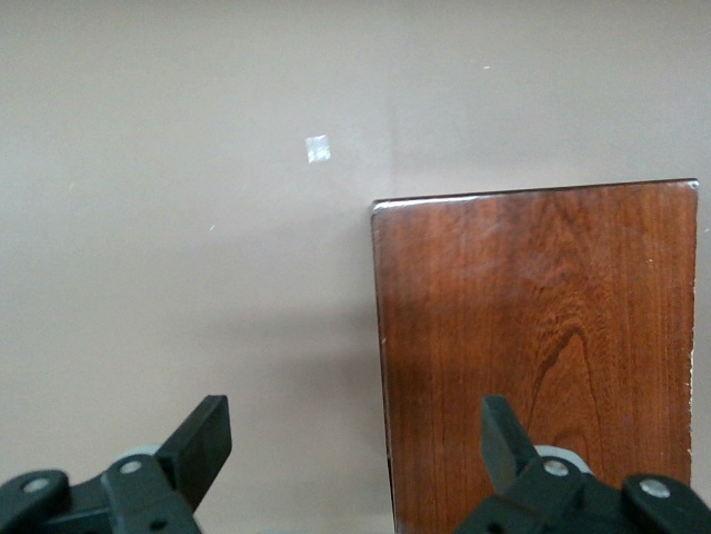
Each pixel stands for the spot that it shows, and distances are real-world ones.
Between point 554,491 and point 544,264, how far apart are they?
269mm

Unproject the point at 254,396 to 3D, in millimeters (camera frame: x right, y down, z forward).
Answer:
(-137, 165, 568)

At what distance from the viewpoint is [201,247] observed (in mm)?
544

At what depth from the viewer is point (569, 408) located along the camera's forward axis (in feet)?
1.171

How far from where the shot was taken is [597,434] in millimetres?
360

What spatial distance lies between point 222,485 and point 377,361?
272 millimetres

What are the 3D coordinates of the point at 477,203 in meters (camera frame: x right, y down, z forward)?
(0.092, -0.053, 0.334)

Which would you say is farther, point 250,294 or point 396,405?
point 250,294

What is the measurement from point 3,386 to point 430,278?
1.948ft

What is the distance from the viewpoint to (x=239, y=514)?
1.929 feet

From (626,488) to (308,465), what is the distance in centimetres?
53.5

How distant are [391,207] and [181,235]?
1.067 ft

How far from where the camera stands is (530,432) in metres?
0.359

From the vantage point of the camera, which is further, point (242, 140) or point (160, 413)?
point (160, 413)

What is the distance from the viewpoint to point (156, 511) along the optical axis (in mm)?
89

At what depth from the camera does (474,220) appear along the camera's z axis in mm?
336

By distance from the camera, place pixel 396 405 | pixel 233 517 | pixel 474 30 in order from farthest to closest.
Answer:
pixel 233 517, pixel 474 30, pixel 396 405

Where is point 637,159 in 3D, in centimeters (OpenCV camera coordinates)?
(34.6, -13.9, 53.1)

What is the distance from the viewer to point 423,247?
338 millimetres

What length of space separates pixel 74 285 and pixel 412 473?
47.8 centimetres

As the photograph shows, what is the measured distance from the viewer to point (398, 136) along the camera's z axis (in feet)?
1.731

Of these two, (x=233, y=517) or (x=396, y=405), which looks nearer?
(x=396, y=405)

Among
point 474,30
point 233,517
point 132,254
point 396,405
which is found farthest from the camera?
point 233,517
